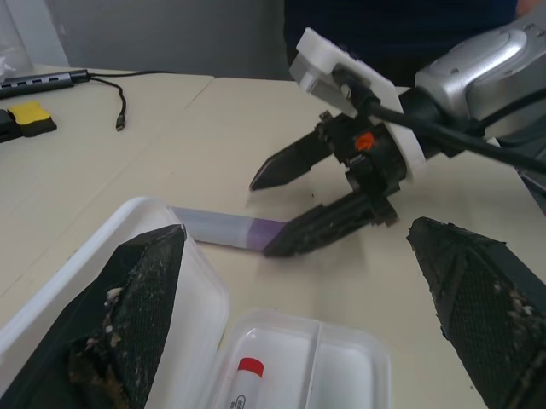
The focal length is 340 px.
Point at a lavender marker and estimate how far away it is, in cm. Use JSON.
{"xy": [249, 233], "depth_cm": 24.4}
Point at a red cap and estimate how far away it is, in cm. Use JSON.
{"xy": [249, 364], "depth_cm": 18.2}
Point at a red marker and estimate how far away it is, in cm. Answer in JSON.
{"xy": [245, 389], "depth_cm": 17.2}
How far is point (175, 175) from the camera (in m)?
0.323
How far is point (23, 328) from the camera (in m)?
0.098
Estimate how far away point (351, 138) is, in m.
0.205
